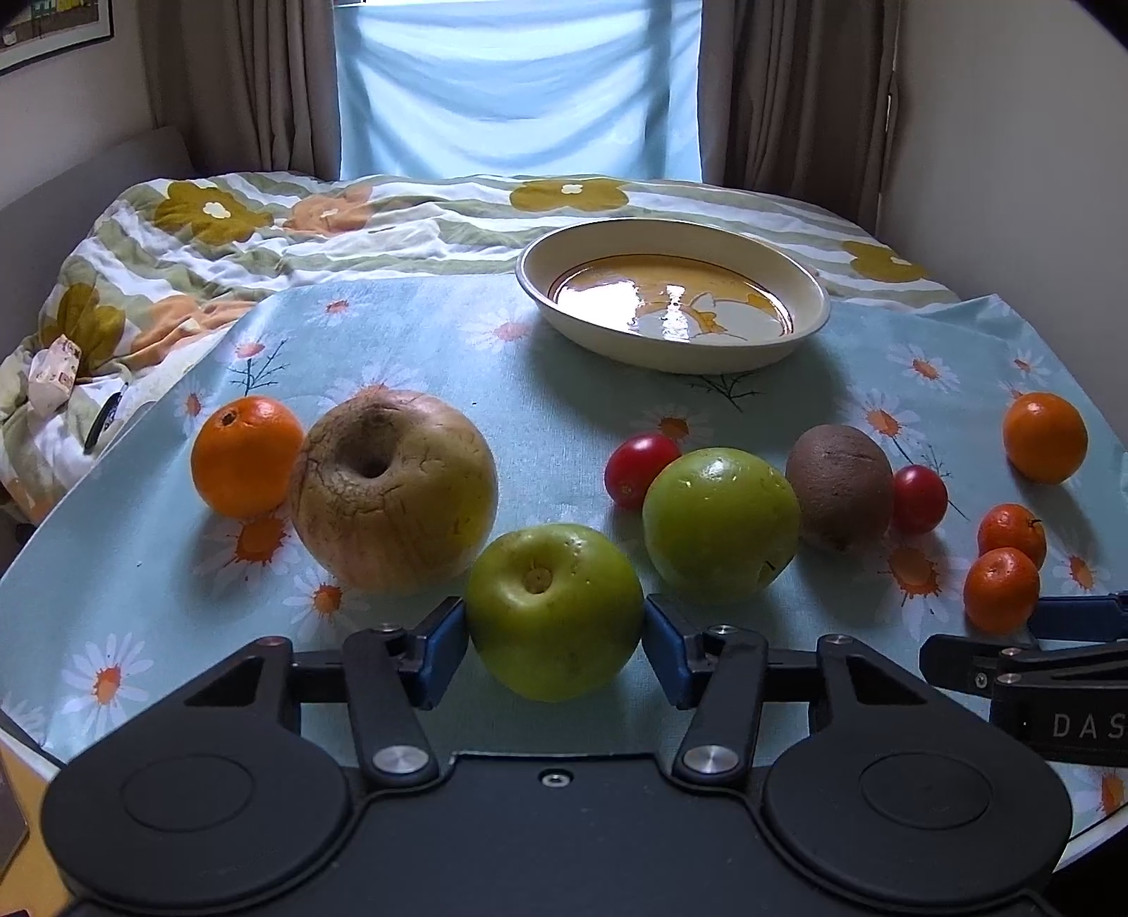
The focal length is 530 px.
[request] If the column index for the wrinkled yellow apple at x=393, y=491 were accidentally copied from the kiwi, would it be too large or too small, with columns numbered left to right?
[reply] too large
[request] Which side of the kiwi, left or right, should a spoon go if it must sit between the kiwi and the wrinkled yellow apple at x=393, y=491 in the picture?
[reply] left
